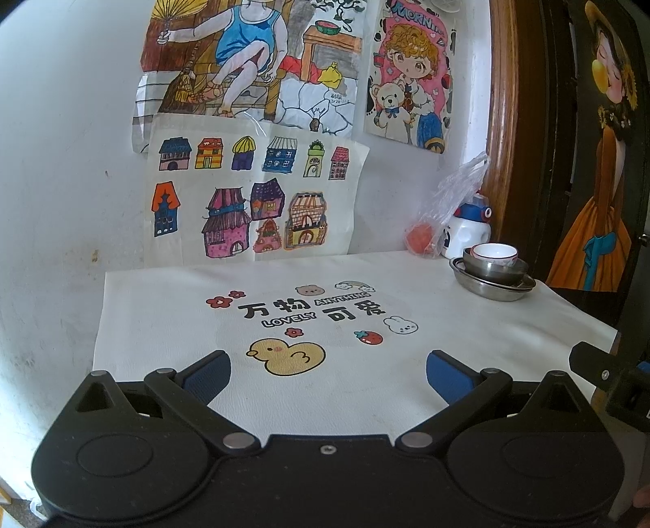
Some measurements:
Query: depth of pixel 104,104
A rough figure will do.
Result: 28 cm
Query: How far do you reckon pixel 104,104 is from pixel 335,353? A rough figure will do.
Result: 45 cm
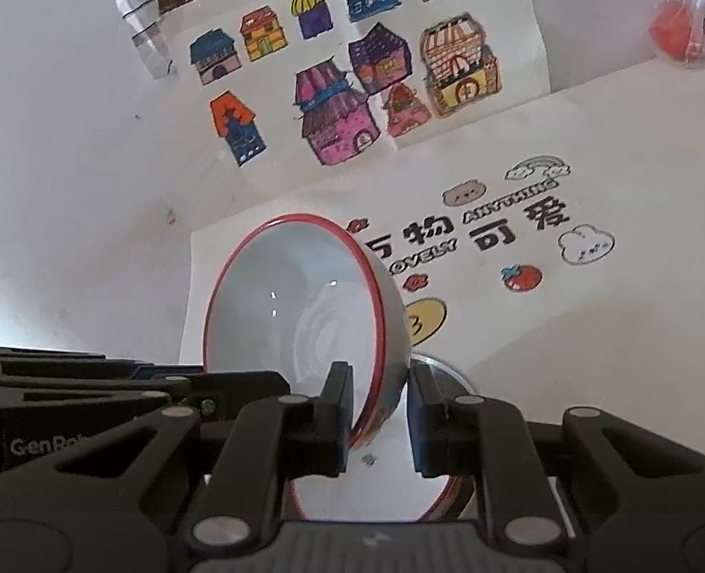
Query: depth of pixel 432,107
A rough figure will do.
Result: 54 cm
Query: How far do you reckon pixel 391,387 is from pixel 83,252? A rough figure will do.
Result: 57 cm
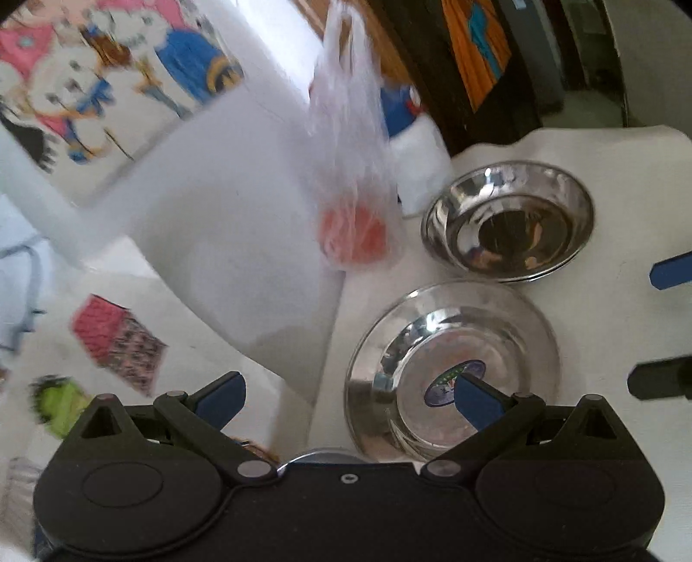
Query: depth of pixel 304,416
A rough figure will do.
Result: 27 cm
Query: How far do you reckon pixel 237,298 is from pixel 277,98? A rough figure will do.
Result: 25 cm
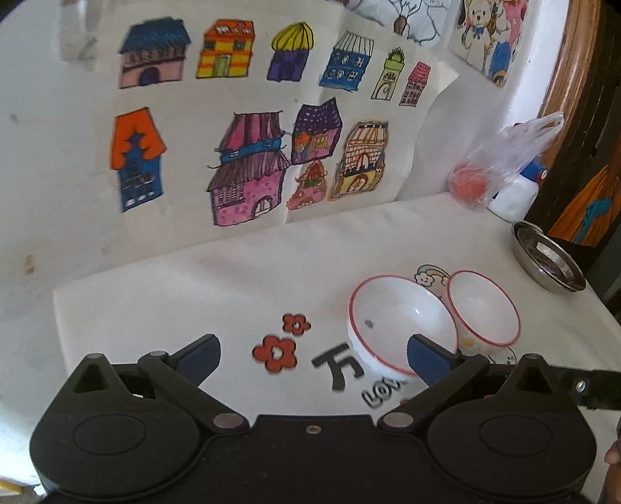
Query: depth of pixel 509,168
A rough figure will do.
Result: 38 cm
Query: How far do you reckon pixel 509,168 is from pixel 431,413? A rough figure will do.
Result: 48 cm
